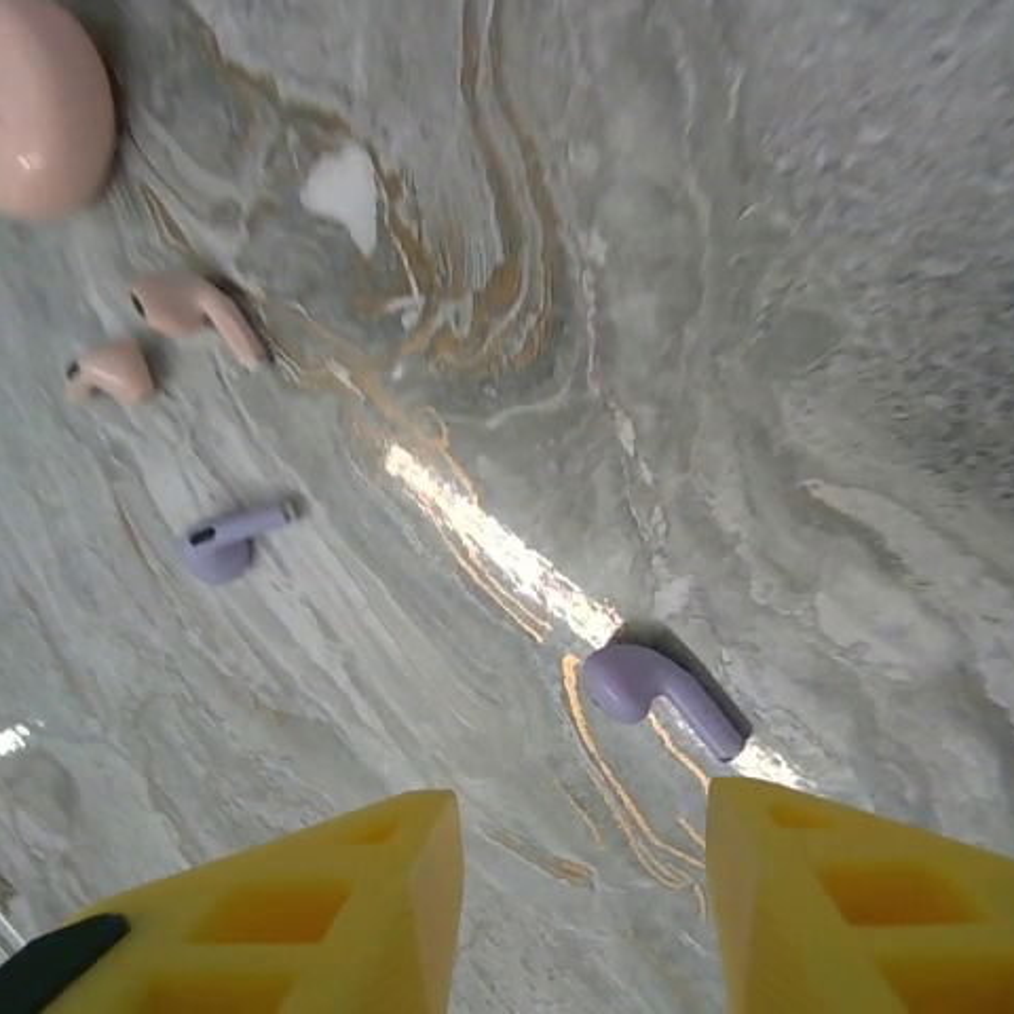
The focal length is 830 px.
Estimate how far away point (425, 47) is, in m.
0.155
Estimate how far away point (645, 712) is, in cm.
15.5
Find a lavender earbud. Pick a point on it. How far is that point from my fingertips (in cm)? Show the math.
Where the fingertips would meet: pixel (582, 820), depth ≈ 9.3 cm
Lavender earbud: pixel (624, 674), depth ≈ 15.5 cm
Forward = object depth - fingertip depth = 15.5 - 9.3 = 6.2 cm
Right of the fingertips ≈ 0.8 cm
Down from the fingertips ≈ -0.4 cm
Total distance = sqrt(forward^2 + right^2 + down^2) = sqrt(6.2^2 + 0.8^2 + (-0.4)^2) = 6.3 cm
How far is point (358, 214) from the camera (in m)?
0.169
